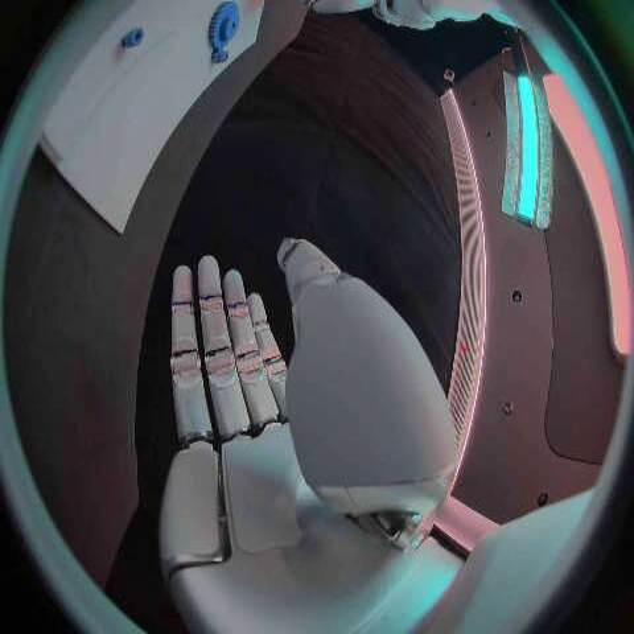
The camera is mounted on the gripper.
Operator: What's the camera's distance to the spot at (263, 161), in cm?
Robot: 27.2 cm
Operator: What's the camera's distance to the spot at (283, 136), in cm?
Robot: 28.0 cm
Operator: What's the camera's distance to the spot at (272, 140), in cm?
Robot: 27.6 cm
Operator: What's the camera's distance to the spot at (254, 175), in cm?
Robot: 26.9 cm
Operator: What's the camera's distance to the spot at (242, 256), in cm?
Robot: 26.4 cm
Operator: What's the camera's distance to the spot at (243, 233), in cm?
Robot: 26.4 cm
